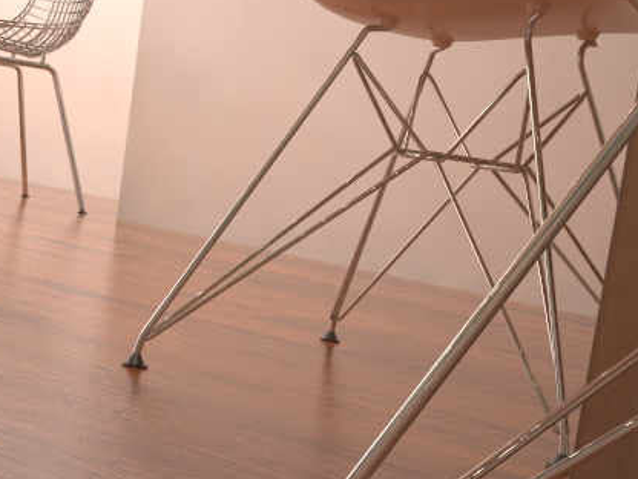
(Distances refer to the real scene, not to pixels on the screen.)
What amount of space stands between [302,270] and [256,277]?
303 mm

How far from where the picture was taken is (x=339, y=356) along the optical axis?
5.75ft

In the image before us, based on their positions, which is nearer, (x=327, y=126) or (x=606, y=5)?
(x=606, y=5)

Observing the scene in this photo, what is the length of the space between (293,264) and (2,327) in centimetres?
152

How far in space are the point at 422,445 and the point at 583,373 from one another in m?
0.73

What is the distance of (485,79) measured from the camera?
3.05 metres

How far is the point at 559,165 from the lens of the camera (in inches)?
115

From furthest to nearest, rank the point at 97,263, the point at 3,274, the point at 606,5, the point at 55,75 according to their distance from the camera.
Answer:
the point at 55,75 → the point at 97,263 → the point at 3,274 → the point at 606,5

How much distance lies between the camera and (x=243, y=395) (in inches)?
54.4

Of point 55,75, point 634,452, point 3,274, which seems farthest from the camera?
point 55,75

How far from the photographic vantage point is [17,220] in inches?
126

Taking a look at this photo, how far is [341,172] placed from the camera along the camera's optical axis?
10.7 ft

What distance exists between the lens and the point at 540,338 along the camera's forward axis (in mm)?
2311

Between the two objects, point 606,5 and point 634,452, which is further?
point 606,5

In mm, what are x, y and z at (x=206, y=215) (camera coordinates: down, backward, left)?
(-60, -3530, 293)

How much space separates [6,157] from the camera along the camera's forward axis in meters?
5.10

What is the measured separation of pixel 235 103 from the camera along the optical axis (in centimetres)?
348

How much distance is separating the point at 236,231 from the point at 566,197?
9.53ft

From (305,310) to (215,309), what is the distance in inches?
8.1

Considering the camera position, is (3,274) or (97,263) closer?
(3,274)

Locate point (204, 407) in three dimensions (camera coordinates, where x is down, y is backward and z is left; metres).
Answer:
(0.16, -1.29, 0.11)

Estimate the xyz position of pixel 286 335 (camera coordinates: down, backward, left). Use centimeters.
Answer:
(13, -188, 5)

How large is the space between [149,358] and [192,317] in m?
0.41
